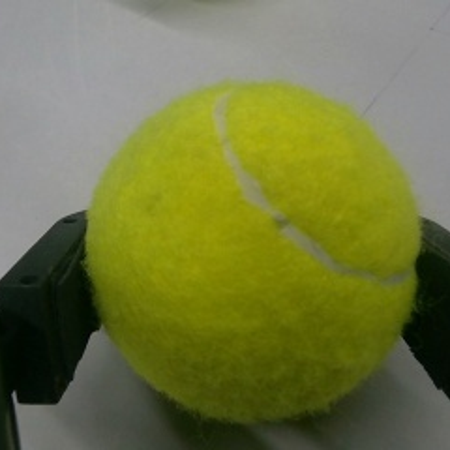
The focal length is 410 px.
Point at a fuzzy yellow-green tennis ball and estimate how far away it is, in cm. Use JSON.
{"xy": [254, 233], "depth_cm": 5.3}
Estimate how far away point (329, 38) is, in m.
0.19
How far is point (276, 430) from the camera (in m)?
0.10
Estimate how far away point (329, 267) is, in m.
0.05
